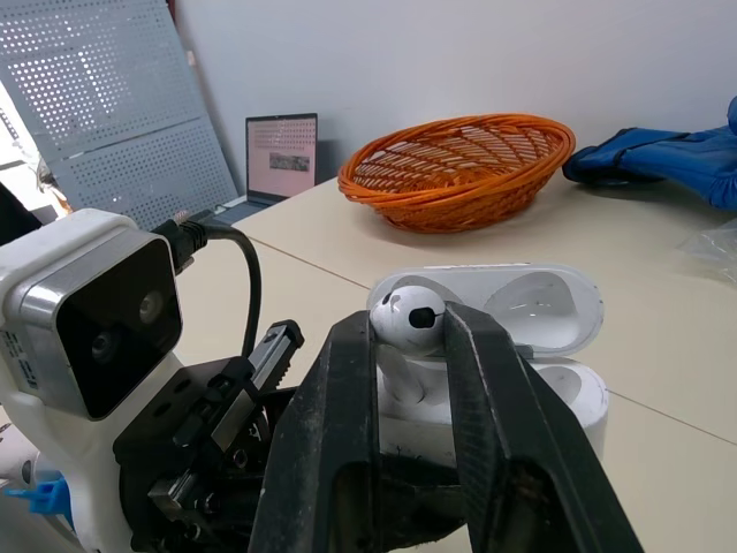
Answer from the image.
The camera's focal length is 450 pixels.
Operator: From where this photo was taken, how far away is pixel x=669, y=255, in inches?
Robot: 15.7 in
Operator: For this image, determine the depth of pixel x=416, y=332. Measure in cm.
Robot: 9.2 cm
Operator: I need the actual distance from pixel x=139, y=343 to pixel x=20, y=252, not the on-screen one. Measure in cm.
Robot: 3.8 cm
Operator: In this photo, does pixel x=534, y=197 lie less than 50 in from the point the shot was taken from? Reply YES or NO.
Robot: YES
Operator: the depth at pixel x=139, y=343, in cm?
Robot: 13.2 cm
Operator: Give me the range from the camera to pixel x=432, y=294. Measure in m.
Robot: 0.095 m
